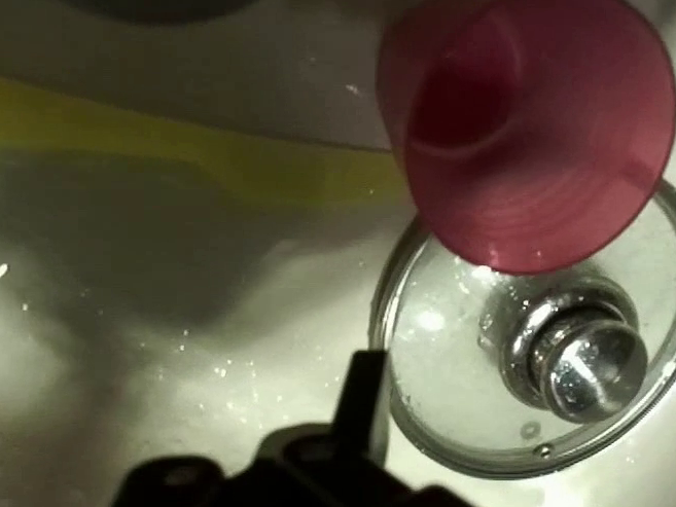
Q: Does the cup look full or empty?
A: It looks empty.
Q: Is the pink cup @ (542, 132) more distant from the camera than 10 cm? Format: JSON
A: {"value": true}
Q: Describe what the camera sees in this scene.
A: A reddish-pink cup and a round clear lid with a shiny knob are on the right, over a pale, glossy surface. A long yellow object stretches in from the left towards the cup. Dark gripper parts show at the bottom edge.
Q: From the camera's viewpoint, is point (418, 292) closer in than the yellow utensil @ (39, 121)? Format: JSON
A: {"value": false}
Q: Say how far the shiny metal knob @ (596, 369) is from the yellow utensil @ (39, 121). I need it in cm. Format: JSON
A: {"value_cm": 20.9}
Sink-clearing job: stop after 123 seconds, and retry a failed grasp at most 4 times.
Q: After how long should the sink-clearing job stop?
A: 123 seconds
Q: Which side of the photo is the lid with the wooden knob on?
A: The right side, but its knob is metal.
